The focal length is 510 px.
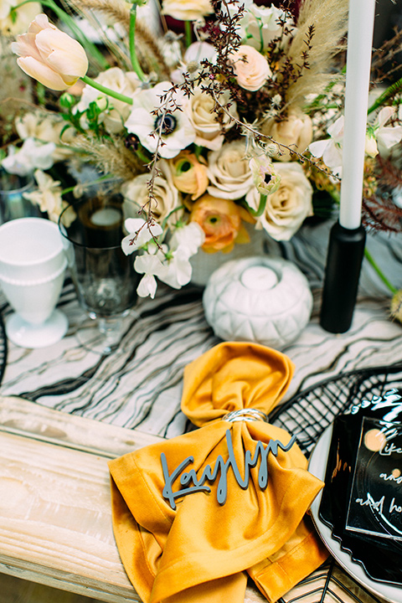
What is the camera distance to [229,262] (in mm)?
687

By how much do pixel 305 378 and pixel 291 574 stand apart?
252mm

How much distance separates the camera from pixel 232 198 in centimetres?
61

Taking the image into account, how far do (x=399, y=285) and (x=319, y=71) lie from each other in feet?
1.16

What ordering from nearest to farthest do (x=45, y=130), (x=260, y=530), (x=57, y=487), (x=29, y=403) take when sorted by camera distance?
(x=260, y=530) → (x=57, y=487) → (x=29, y=403) → (x=45, y=130)

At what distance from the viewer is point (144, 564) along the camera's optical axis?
462 mm

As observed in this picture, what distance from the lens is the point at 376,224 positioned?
661 millimetres

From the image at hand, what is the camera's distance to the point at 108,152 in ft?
2.05

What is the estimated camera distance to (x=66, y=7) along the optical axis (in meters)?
0.66

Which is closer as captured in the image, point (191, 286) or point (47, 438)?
point (47, 438)

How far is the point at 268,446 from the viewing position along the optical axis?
0.49 meters

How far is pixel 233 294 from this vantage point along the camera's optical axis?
64 centimetres

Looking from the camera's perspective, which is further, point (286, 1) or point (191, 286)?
point (191, 286)

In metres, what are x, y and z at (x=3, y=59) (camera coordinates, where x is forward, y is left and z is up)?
(0.81, 0.31, 0.38)

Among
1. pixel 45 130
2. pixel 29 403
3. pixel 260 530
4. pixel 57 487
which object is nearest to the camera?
pixel 260 530

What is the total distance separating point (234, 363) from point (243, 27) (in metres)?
0.37

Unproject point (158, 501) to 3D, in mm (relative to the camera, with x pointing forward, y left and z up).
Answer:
(473, 39, -184)

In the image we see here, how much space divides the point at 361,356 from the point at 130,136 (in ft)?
1.34

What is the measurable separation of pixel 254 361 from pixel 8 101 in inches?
21.5

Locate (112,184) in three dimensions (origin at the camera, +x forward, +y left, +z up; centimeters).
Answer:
(70, 12, 16)

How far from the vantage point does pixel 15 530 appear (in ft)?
1.63

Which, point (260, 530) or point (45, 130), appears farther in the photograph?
point (45, 130)

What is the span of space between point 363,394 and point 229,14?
1.43ft
